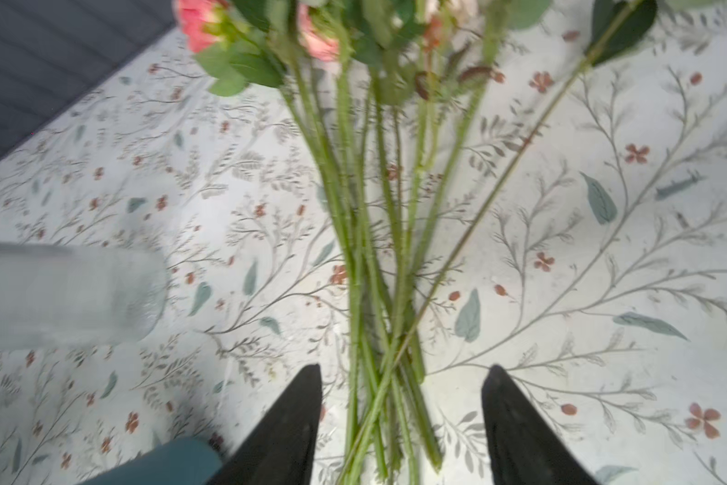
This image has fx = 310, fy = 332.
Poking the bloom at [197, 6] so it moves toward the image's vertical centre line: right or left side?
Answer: Left.
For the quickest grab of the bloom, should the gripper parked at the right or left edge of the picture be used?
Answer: Left.
